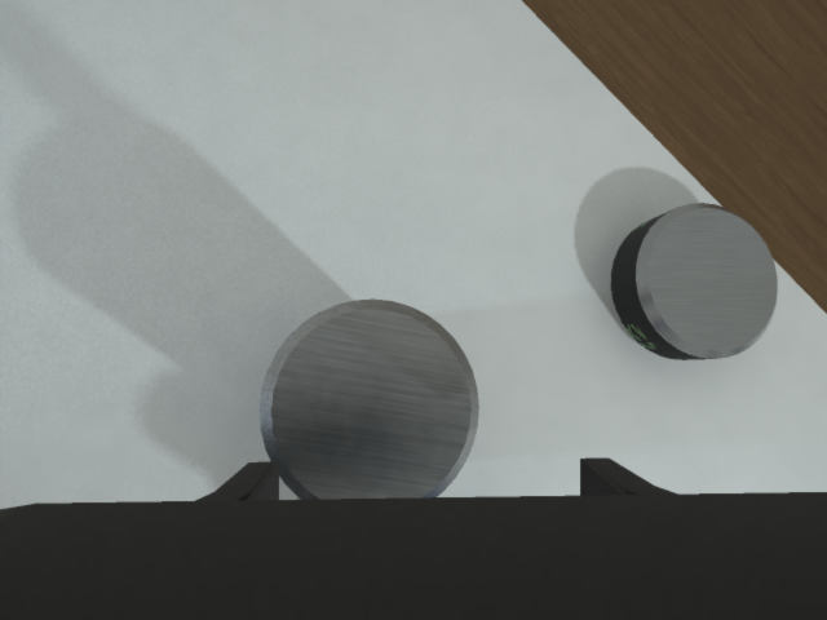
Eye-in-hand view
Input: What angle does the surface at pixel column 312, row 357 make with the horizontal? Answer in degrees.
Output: 0
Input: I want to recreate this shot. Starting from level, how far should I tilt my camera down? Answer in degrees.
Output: 78
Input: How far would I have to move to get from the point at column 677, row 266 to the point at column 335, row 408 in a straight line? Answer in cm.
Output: 20.6
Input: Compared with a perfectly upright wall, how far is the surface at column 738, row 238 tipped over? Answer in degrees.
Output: 90
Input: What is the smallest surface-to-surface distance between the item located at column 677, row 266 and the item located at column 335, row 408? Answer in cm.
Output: 11.9
